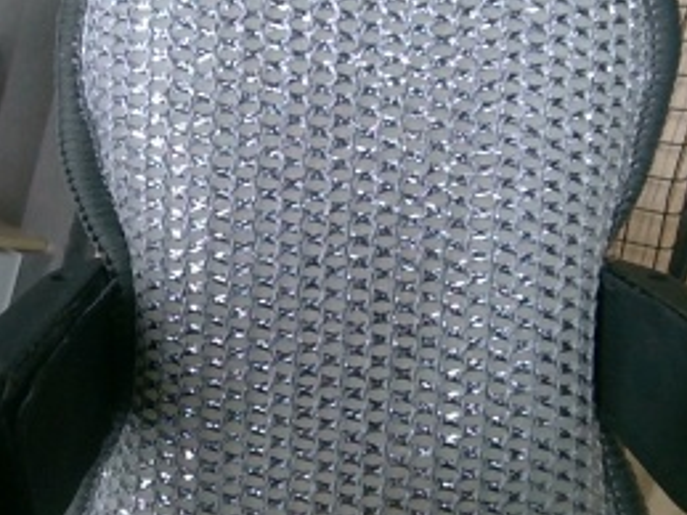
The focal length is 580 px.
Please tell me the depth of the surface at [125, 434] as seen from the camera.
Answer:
8.0 centimeters
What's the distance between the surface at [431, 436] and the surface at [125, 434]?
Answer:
4.3 centimeters
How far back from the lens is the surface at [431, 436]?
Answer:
8.1 centimeters
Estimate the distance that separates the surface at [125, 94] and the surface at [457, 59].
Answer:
4.6 centimeters
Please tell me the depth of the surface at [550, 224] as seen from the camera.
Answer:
8.3 centimeters
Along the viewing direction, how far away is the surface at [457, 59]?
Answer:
8.0 centimeters
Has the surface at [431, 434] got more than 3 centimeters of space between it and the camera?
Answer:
yes
